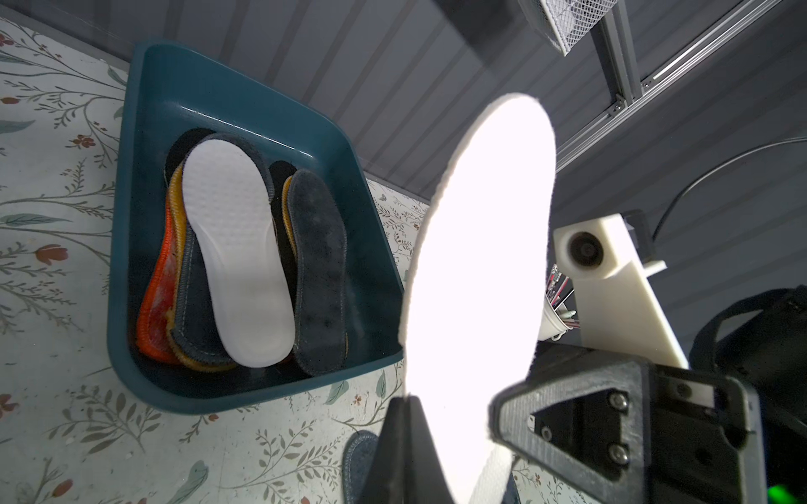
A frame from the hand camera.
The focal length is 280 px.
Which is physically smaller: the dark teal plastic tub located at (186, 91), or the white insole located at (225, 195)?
white insole
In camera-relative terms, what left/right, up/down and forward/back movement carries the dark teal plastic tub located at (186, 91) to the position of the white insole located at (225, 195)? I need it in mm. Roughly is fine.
right by 86, then down by 125, then back by 65
